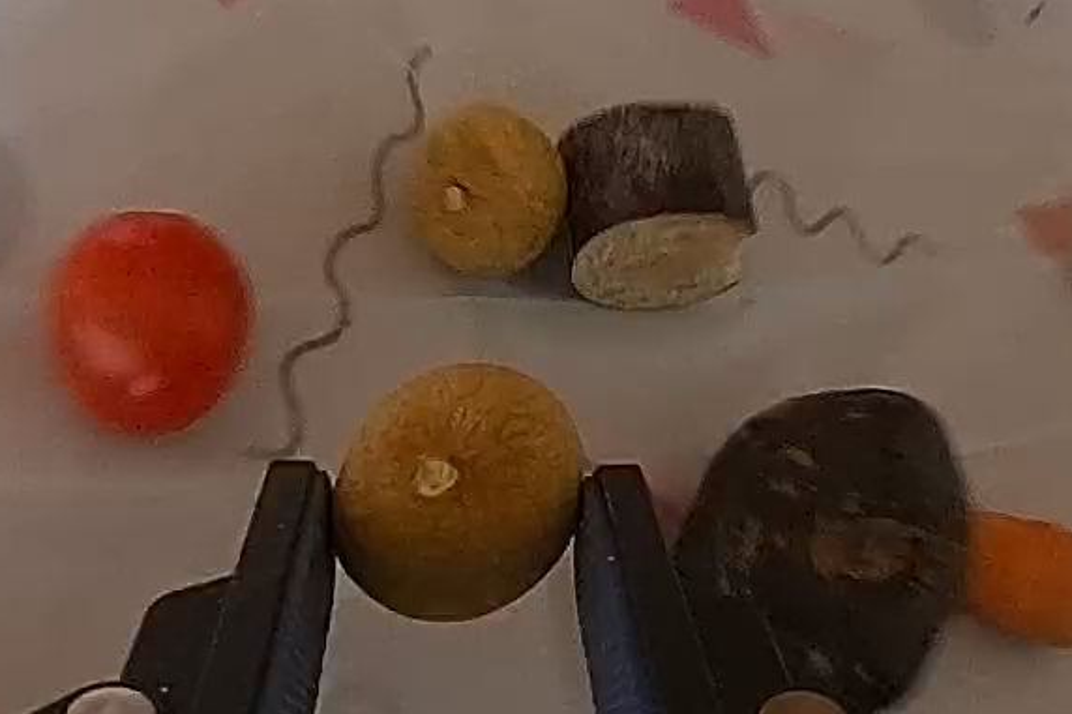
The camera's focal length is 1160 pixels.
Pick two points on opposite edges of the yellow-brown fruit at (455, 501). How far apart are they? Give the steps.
Actual size: about 2.8 cm
Opposite edges: (434, 622), (480, 362)
Size in pixels = sqrt((480 - 434)^2 + (622 - 362)^2) = 264 px
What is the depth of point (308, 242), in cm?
18.5
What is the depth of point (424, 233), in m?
0.18
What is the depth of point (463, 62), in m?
0.22
